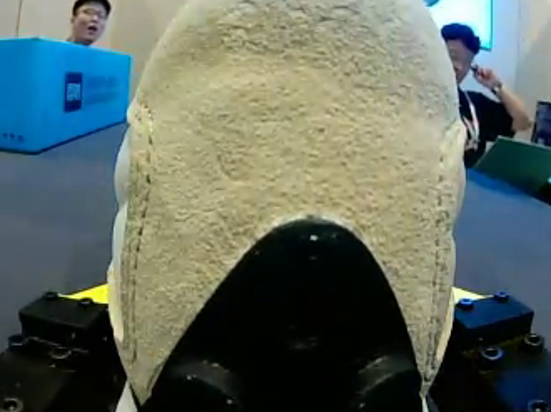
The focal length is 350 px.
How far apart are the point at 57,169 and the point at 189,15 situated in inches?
13.21

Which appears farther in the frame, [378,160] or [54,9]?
[54,9]

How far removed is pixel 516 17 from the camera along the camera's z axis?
6.241 feet

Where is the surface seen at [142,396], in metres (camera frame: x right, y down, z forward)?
(-0.027, 0.040, 0.062)

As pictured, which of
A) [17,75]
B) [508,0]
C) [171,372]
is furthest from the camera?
[508,0]

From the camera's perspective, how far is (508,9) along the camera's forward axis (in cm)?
187.4

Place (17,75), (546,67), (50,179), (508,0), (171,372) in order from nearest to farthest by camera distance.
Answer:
(171,372)
(50,179)
(17,75)
(508,0)
(546,67)

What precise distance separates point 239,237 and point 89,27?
1703 millimetres

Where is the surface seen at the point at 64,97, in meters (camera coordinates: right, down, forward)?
(-0.292, -0.136, 0.405)

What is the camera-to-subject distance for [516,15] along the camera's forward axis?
1897 millimetres

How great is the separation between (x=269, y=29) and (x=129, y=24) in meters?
2.790

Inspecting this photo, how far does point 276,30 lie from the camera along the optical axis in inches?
2.24

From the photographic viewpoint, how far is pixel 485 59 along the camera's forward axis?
1991 mm

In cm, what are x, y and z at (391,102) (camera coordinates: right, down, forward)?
(2.1, -1.8, 6.0)

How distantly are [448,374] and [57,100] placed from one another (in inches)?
19.23

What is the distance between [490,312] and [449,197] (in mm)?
36

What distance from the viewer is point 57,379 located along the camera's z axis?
2.14 inches

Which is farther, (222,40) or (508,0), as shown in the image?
(508,0)

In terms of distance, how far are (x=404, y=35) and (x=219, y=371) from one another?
7.0 cm

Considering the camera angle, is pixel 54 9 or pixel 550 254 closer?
pixel 550 254

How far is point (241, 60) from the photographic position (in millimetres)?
58

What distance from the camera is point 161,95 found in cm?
6.1

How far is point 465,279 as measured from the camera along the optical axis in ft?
0.641
